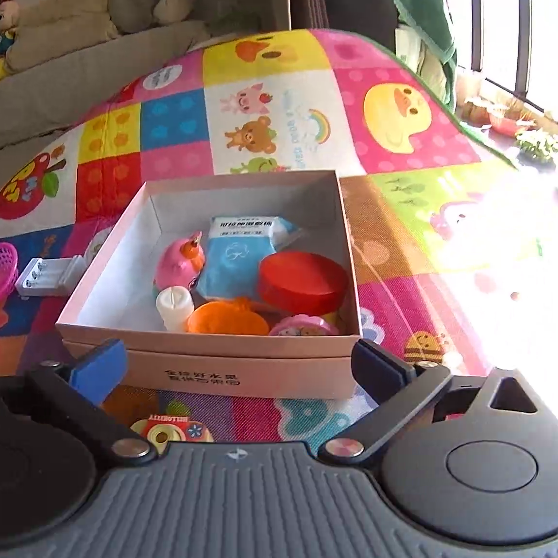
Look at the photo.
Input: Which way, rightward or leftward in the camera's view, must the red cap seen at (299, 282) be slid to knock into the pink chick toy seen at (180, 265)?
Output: leftward
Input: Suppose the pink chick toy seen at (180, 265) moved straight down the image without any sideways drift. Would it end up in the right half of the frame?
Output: no
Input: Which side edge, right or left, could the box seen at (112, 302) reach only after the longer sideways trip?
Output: right
